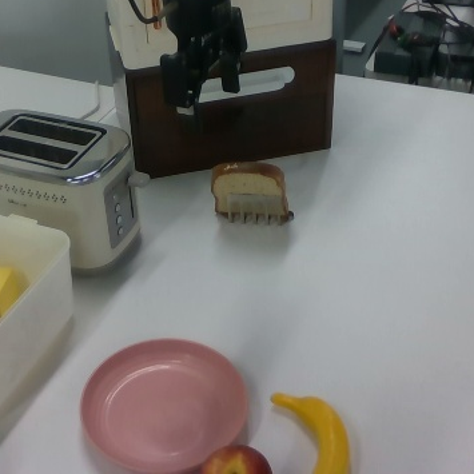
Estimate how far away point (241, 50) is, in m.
0.983
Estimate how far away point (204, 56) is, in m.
0.905
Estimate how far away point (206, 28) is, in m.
0.878
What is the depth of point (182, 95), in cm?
89.0
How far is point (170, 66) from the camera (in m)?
0.881
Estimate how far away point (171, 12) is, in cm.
88.3
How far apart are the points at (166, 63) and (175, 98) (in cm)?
4.1
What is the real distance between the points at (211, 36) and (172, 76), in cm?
7.3
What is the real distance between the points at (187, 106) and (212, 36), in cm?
8.4
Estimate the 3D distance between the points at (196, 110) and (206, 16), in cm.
11.0
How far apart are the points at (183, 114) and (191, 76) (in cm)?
4.5
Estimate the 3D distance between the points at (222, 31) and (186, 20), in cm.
7.4
